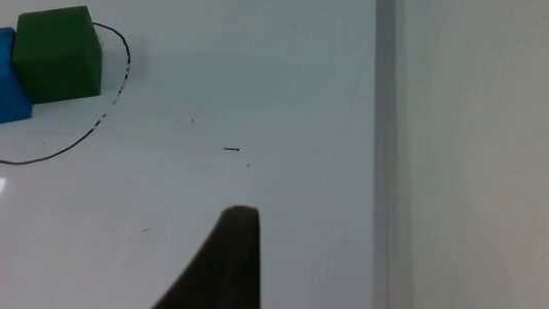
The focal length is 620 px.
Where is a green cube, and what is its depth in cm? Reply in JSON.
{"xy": [57, 49], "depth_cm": 43.5}
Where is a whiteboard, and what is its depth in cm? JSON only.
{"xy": [254, 49], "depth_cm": 50.3}
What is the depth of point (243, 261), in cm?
9.3
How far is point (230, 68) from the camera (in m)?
0.49
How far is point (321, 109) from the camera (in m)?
0.46
